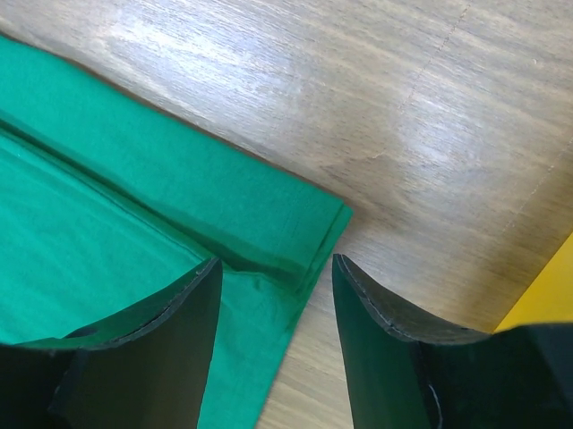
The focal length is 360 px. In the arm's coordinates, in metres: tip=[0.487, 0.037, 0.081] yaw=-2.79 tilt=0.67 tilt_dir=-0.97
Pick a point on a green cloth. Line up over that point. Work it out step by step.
Green cloth: at (120, 197)
Where the gripper would land: (295, 233)
Offset right in the image: about -0.104 m
Offset up in the image: about 0.018 m
Image right, in the arm's axes = (cos(yaw), sin(yaw)) = (cos(-2.79), sin(-2.79)) = (-0.939, -0.344)
Image up, in the arm's axes = (-sin(yaw), cos(yaw)) = (0.344, -0.939)
Move = offset right * image right + offset up * image up = -0.104 * (-0.939, -0.344) + 0.018 * (0.344, -0.939) = (0.104, 0.019) m
New position = tip + move = (0.487, 0.037) + (0.104, 0.019) = (0.591, 0.056) m
Distance to move = sqrt(0.104^2 + 0.019^2) = 0.106 m
Lined up already (within 0.02 m)? 0.106 >= 0.02, so no
